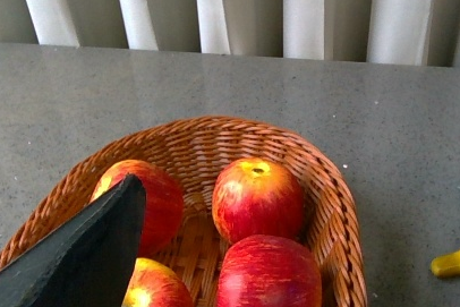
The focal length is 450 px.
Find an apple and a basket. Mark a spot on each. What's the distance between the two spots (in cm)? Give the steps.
Apple: pixel (269, 282), depth ≈ 25.6 cm
Basket: pixel (194, 146), depth ≈ 43.1 cm
Difference across the image ≈ 9.6 cm
Depth difference = 43.1 - 25.6 = 17.5 cm
Distance = sqrt(difference across the image^2 + depth difference^2) = sqrt(9.6^2 + 17.5^2) = 20.0 cm
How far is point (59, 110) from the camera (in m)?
0.586
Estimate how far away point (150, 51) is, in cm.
73.6
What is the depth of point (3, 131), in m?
0.545
